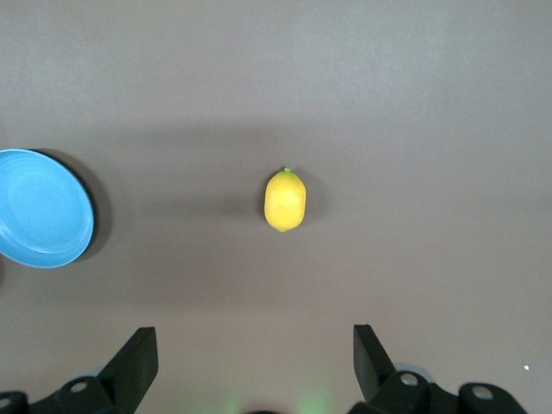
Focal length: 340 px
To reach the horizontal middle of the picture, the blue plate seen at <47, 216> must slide right.
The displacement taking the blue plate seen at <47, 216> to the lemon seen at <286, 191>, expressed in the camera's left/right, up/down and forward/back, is 391 millimetres to the right, 35 millimetres up and 81 millimetres back.
